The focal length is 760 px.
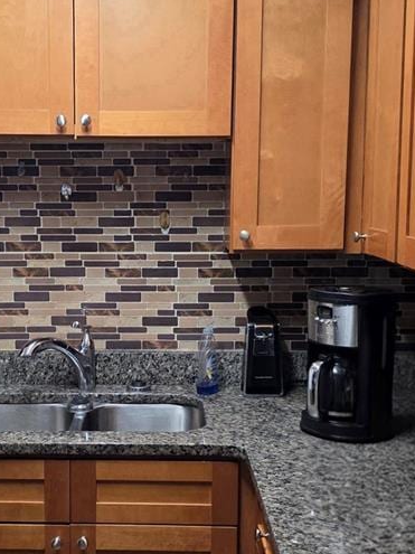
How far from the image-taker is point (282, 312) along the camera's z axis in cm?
250

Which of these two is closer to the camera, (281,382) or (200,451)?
(200,451)

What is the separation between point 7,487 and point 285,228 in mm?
1045

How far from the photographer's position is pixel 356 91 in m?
2.19

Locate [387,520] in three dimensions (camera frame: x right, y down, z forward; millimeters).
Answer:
(338, 464, 1469)

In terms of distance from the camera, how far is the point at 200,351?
2.43 meters

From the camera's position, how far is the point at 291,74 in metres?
2.16

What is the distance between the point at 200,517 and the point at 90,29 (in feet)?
4.43

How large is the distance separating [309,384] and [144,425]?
64 centimetres

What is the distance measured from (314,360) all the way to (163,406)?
594 mm

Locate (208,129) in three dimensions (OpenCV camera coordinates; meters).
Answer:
(0.00, -0.41, 2.15)

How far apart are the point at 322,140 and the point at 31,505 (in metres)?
1.27

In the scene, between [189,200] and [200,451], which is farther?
[189,200]

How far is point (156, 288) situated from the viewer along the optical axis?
2.48m

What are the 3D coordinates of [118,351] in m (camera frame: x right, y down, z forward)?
(-0.30, 0.25, 2.46)

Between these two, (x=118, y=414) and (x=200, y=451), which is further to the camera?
(x=118, y=414)

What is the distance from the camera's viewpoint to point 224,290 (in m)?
2.49

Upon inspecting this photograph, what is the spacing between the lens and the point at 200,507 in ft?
6.39

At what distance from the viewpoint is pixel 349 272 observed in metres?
2.51

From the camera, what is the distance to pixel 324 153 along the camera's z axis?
2182 mm

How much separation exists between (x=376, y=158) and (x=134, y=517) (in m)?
1.13
